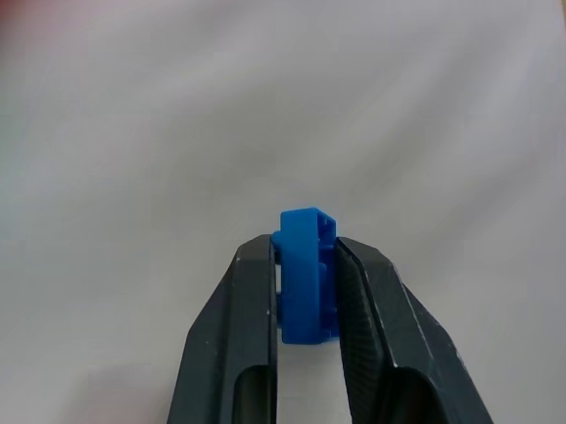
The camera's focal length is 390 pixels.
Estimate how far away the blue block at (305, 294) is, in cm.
9.0
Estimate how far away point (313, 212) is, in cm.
9.1
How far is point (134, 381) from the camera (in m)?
0.10
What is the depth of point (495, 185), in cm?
11.9
